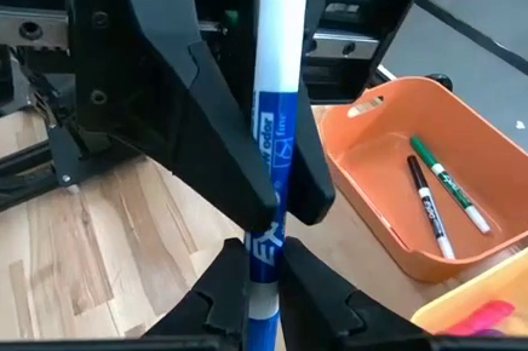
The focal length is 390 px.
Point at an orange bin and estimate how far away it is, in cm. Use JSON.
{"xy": [517, 194], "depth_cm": 37.0}
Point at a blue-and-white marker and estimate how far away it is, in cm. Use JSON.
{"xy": [288, 26], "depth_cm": 7.8}
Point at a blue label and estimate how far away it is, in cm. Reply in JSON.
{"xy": [275, 108], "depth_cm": 8.5}
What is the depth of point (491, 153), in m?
0.39
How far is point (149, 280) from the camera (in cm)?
41.7
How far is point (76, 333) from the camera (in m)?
0.39
